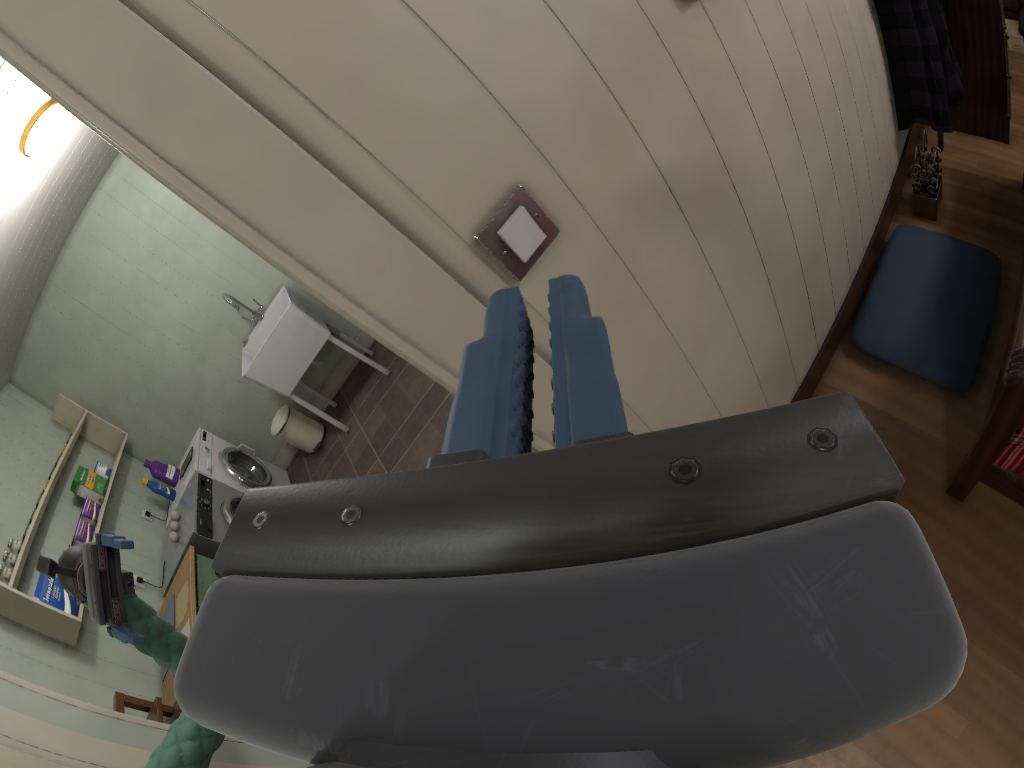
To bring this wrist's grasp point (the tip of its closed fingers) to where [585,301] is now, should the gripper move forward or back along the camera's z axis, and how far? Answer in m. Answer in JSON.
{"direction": "back", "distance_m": 0.022}

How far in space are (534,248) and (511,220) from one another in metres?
0.052

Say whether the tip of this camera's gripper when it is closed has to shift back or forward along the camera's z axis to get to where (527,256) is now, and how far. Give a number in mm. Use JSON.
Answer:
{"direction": "forward", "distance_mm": 390}

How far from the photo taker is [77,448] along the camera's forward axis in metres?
2.219

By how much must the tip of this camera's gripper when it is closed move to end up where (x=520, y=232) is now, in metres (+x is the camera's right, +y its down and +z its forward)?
(0.000, -0.152, 0.369)

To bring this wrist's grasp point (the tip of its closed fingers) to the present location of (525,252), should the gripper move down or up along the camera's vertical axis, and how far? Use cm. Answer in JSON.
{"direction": "up", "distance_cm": 13.2}

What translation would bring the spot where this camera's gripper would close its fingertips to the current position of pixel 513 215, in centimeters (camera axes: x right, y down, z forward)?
(-0.8, -16.8, 35.4)

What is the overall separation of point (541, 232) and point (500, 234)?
61mm

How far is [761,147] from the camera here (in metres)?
0.727

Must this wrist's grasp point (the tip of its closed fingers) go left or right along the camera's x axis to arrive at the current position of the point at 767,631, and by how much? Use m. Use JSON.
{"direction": "right", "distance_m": 0.017}

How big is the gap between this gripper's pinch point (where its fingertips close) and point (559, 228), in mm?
453

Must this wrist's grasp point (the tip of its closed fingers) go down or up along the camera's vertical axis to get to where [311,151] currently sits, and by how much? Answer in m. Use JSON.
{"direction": "up", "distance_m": 0.200}

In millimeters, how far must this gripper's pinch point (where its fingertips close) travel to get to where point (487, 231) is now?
385

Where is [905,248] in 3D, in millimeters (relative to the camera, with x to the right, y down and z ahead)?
(1394, -480, 1162)

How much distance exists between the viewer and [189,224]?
2442mm

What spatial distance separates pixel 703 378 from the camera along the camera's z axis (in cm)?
88.3

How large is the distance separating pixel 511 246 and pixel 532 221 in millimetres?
41

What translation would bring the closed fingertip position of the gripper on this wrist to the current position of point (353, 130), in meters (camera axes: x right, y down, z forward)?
(-0.167, -0.226, 0.240)

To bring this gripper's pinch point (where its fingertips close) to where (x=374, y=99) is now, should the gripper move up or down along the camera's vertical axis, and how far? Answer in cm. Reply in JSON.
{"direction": "up", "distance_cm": 26.0}

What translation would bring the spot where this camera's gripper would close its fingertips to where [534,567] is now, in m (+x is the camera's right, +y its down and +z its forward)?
(-0.007, 0.048, -0.096)
